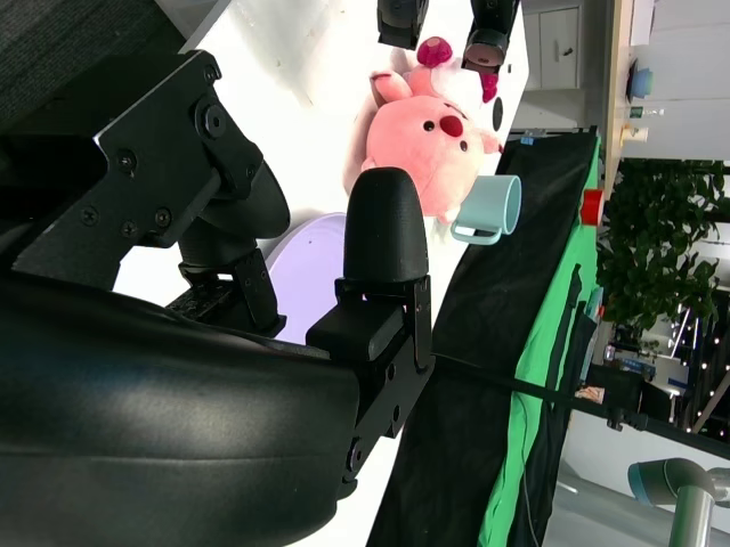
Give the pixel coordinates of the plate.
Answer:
(302,274)

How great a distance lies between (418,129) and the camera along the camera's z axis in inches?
17.03

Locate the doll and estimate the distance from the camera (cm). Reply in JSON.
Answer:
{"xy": [429, 137], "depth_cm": 43.1}
